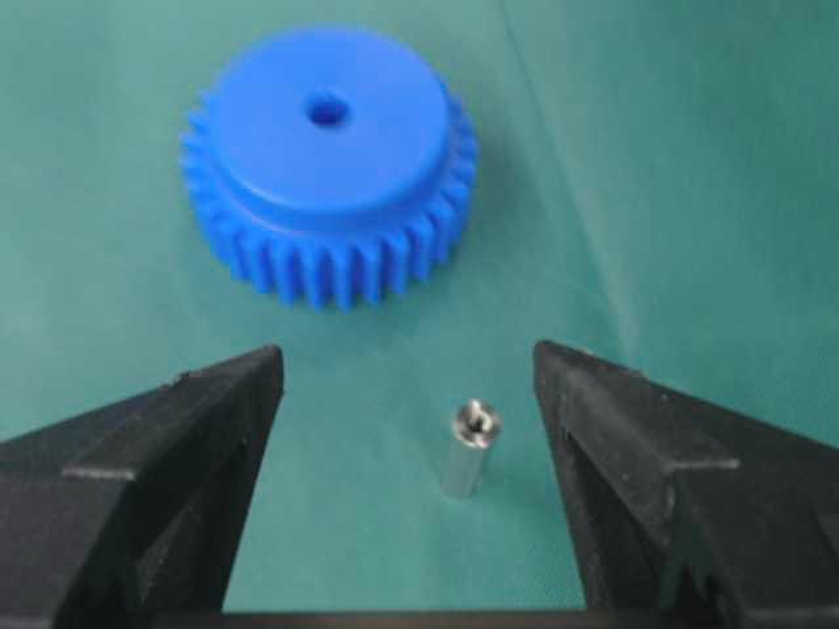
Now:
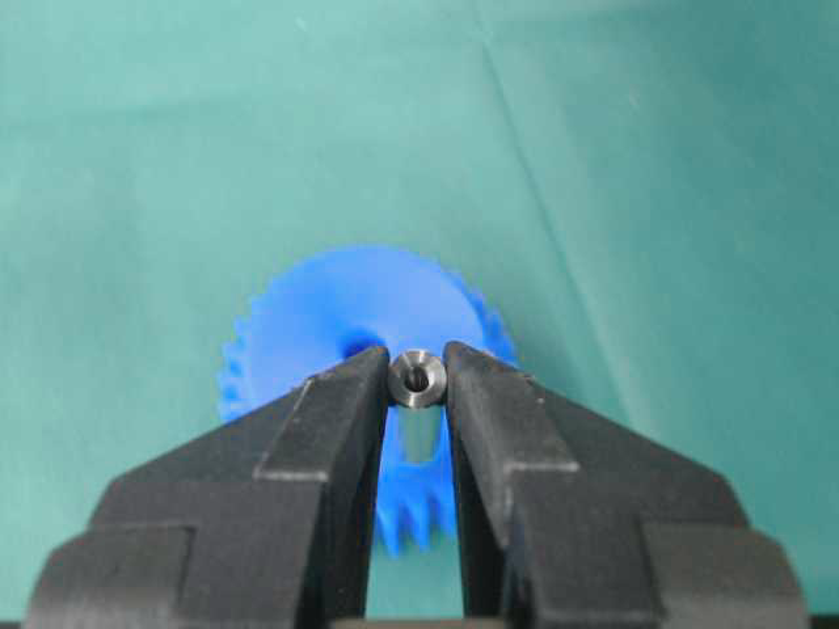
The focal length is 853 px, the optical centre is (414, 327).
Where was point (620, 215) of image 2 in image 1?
[582, 94]
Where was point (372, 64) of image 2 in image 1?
out of view
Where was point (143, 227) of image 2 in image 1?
[130, 81]
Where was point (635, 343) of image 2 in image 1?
[589, 204]
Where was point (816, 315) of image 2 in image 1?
[757, 188]
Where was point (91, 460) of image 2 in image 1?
[67, 280]
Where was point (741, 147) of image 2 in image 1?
[697, 43]
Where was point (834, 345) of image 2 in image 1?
[772, 214]
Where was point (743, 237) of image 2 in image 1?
[695, 120]
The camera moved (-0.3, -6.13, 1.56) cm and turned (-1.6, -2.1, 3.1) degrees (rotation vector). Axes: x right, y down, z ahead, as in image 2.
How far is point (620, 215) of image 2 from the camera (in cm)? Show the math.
Same point in image 1: (582, 94)
Lens distortion: small
With the camera's turn undone = (582, 94) rotated by (1.6, 2.1, -3.1) degrees = (602, 57)
Disparity in y = 57 - 215 = -158 px
Pixels from centre = 57 - 327 = -270 px
Depth = (focal length × move down - pixels from centre × move ahead) / disparity = (853 × (-6.13) - (-270) × 1.56) / (-158) = (-5228.89 - (-421.2)) / (-158) = -4807.69 / (-158) = 30.4 cm
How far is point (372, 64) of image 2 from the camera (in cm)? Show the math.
Same point in image 1: out of view, so can't triangulate
Depth ≈ 33.9 cm
